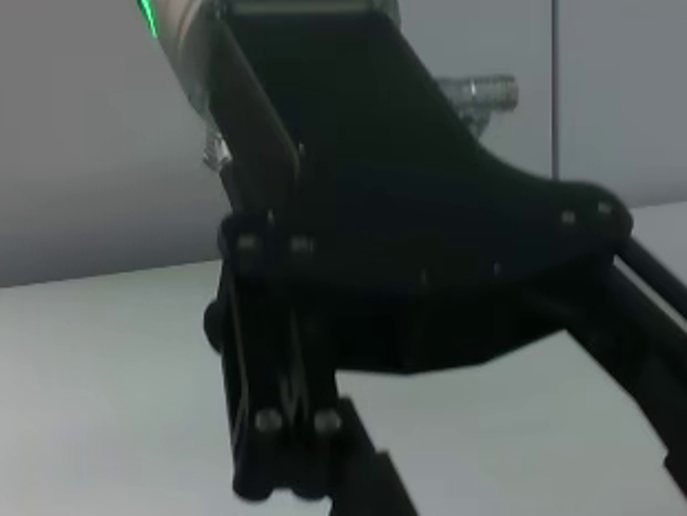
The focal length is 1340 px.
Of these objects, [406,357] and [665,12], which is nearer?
[406,357]

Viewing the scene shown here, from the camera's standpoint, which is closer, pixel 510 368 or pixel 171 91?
pixel 510 368

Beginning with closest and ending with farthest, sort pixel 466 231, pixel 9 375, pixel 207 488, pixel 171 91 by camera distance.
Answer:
pixel 466 231 → pixel 207 488 → pixel 9 375 → pixel 171 91

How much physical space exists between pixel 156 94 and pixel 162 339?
0.153 metres

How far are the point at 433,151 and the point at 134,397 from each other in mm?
398

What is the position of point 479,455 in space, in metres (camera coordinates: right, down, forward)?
(0.058, 0.083, 0.565)

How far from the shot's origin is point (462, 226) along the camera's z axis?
257mm

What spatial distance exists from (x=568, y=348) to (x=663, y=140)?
220 mm

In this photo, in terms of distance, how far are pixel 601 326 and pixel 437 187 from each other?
0.145 ft

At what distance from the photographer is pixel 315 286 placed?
24.6 centimetres

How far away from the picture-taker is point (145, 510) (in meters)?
0.551

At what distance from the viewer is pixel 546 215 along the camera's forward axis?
26.2 centimetres

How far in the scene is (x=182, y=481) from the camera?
0.568m

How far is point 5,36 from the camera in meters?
0.735

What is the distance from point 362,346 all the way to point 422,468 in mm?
312

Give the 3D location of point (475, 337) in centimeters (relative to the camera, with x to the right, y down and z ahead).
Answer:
(2.6, 1.6, 26.3)

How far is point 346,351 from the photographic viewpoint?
26.0cm

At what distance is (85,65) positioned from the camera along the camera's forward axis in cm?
74.8

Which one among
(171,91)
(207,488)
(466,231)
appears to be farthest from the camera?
(171,91)

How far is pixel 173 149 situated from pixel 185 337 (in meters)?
0.135

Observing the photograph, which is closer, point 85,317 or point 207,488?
point 207,488

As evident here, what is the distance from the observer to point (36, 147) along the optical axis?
764 mm

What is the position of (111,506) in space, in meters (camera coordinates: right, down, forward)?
(-0.096, 0.103, 0.554)
